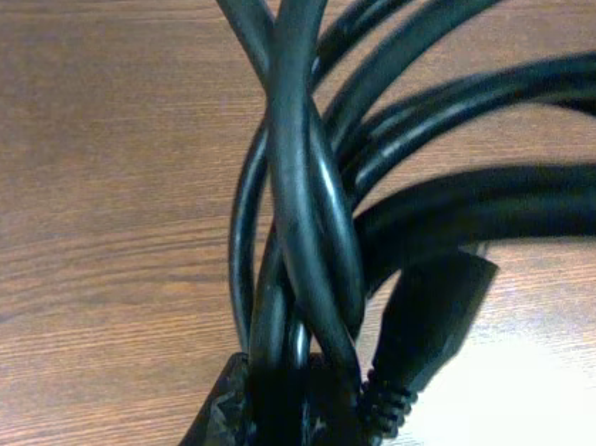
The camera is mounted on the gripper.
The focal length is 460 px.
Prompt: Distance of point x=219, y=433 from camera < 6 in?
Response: yes

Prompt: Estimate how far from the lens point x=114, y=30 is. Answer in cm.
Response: 27.6 cm

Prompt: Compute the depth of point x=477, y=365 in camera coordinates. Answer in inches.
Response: 11.9 in

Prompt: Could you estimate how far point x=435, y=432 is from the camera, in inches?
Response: 11.4 in

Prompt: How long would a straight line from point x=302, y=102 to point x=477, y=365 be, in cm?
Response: 27.8 cm

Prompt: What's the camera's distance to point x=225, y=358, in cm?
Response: 26.8 cm

